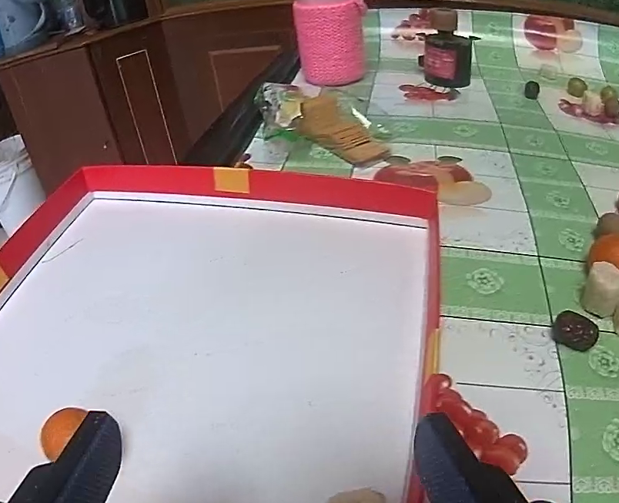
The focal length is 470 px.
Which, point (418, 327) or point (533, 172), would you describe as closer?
point (418, 327)

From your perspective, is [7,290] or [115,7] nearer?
[7,290]

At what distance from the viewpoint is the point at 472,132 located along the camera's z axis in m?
0.42

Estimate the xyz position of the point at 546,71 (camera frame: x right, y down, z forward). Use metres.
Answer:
(0.319, -0.244, 0.548)

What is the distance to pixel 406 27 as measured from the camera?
621 millimetres

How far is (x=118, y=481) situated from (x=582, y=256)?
0.981ft

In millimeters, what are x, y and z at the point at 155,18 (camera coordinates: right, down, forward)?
(-458, -733, 1290)

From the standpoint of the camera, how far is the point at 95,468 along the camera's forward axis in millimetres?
88

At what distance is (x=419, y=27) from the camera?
61.4 cm

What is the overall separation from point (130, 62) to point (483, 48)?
112.8 centimetres

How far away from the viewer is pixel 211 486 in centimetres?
17.4

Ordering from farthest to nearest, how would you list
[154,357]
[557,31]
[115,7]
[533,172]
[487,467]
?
[115,7], [557,31], [533,172], [154,357], [487,467]

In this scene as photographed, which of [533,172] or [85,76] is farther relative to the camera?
[85,76]

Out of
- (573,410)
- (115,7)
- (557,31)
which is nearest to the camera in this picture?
(573,410)

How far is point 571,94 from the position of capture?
19.69 inches

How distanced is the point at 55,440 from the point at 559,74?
2.218ft

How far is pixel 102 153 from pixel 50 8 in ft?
1.79

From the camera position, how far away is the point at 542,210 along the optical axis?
318mm

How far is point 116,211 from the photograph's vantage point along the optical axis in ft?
1.08

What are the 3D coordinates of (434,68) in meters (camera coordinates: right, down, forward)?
(0.148, -0.214, 0.513)

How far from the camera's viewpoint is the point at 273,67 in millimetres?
623

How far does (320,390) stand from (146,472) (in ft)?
0.28

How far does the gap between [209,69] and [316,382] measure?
1.39 m
